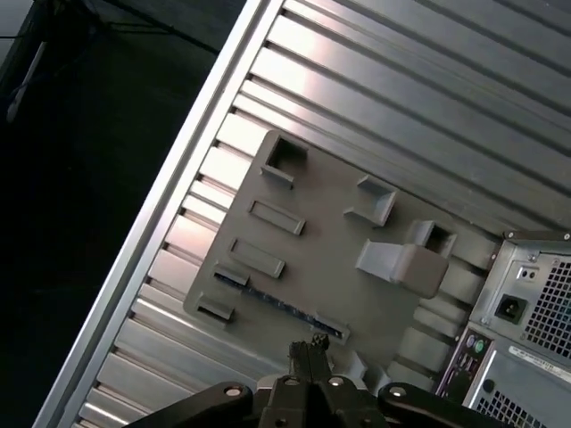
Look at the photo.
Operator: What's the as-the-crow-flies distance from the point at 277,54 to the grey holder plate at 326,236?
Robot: 0.201 meters
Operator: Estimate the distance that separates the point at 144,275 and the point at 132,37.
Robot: 1.178 meters
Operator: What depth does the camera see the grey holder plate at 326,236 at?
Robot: 0.363 meters
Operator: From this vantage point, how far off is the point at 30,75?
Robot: 0.980 meters
